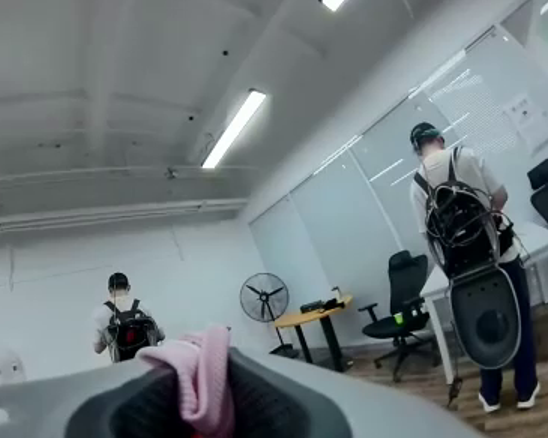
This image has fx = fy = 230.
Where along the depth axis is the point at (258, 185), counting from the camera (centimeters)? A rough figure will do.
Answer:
Roughly 411 cm
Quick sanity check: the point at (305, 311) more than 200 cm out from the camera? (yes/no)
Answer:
Yes
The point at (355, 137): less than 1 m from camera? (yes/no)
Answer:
No
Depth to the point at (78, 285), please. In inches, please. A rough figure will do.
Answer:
Roughly 87 in
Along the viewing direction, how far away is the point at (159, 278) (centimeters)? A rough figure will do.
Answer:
Roughly 305 cm
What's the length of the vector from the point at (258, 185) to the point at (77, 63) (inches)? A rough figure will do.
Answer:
Roughly 128 in
